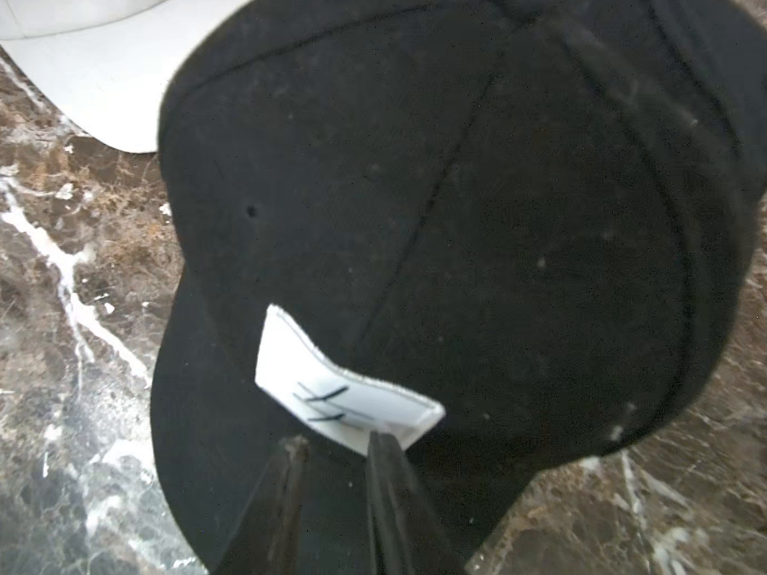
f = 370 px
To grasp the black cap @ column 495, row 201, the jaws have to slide right.
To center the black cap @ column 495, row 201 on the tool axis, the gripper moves 0.035m right and 0.059m up.
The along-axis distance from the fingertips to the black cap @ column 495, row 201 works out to 0.016m.
